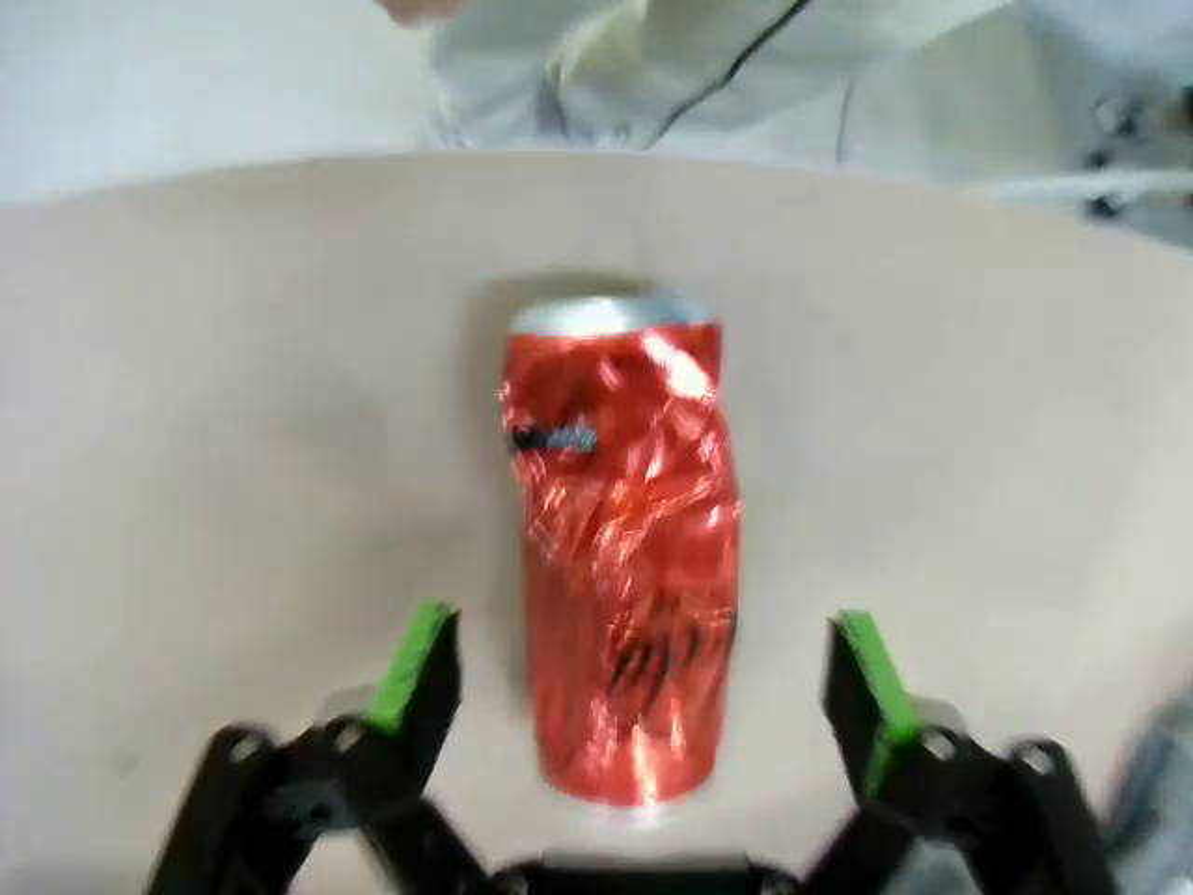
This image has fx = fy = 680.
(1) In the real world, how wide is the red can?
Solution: 5.1 cm
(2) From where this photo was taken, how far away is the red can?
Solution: 14.2 cm
